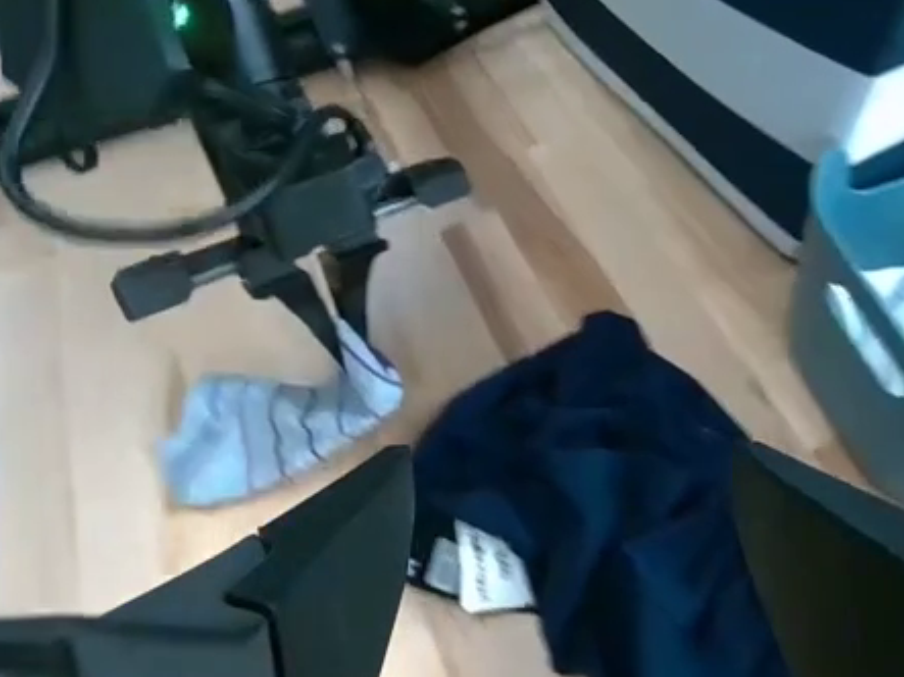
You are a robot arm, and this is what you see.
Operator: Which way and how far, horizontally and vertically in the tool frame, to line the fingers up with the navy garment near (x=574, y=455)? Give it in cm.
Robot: right 1.6 cm / down 9.6 cm
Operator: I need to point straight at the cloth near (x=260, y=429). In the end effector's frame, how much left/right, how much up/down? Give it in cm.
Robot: left 15.9 cm / down 11.7 cm
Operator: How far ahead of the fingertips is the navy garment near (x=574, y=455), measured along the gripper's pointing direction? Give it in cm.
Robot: about 17.8 cm
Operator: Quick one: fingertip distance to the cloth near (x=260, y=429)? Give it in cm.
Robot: about 31.5 cm
